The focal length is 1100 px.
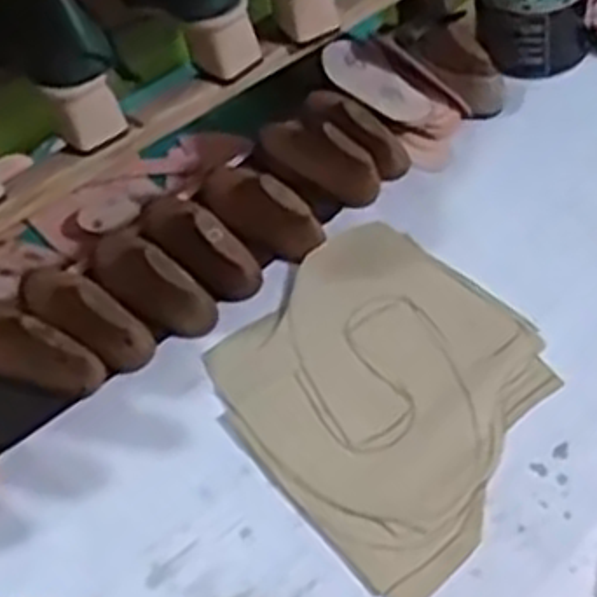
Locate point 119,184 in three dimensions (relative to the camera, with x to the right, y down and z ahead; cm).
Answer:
(-19.0, -12.3, 119.4)

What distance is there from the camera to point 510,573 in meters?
0.722

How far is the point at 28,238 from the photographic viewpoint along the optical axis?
1193mm

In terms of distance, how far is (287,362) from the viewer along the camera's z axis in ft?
2.801

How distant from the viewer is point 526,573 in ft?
2.364

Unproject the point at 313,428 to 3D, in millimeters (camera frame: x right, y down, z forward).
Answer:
(11, 94, 809)

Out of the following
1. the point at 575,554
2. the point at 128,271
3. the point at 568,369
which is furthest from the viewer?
the point at 128,271

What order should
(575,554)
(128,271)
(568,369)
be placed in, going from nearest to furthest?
(575,554), (568,369), (128,271)

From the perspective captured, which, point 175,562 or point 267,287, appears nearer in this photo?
point 175,562

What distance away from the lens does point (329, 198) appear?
0.946 meters

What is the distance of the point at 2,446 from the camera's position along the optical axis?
852mm

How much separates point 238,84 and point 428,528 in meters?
0.403

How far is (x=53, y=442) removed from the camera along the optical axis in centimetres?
85.2

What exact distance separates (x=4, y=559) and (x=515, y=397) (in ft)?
1.235

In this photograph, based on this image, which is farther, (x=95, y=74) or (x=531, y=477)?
(x=95, y=74)

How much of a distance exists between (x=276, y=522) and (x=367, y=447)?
3.22 inches

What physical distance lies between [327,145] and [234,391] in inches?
9.16

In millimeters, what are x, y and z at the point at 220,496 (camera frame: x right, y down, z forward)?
(-54, 140, 798)

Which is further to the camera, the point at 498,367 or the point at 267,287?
the point at 267,287

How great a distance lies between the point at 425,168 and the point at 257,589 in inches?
15.85

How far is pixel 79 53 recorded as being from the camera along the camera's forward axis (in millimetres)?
837

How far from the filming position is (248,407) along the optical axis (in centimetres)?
83.2

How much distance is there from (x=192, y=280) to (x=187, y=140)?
1.259 ft
